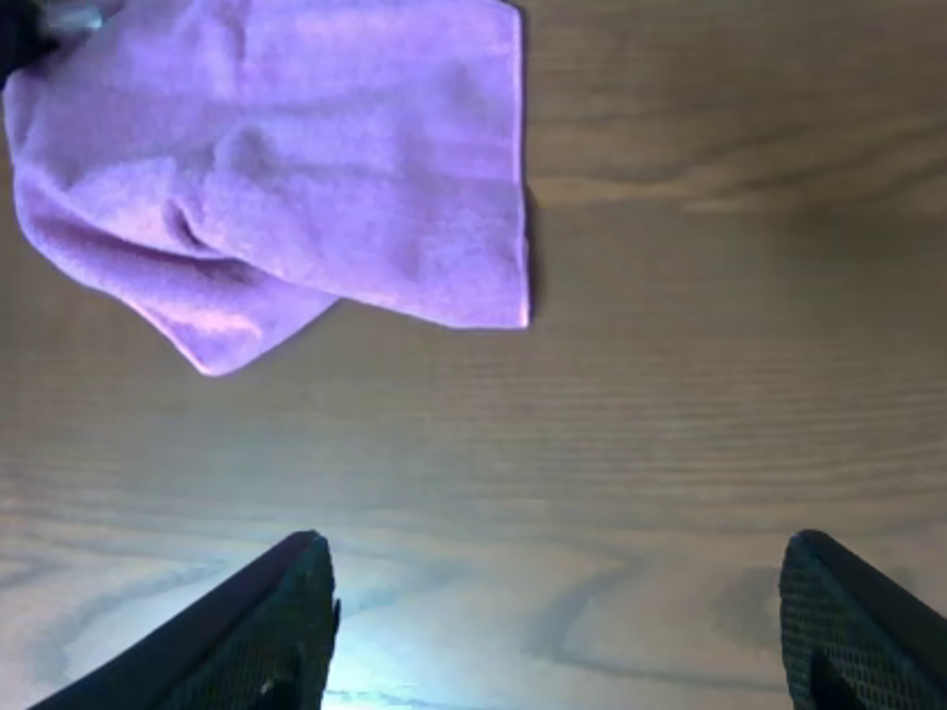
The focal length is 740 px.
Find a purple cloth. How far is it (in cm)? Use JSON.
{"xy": [267, 134], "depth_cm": 35.5}
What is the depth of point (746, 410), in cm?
36.2
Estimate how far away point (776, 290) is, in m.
0.373
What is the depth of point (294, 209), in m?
0.332
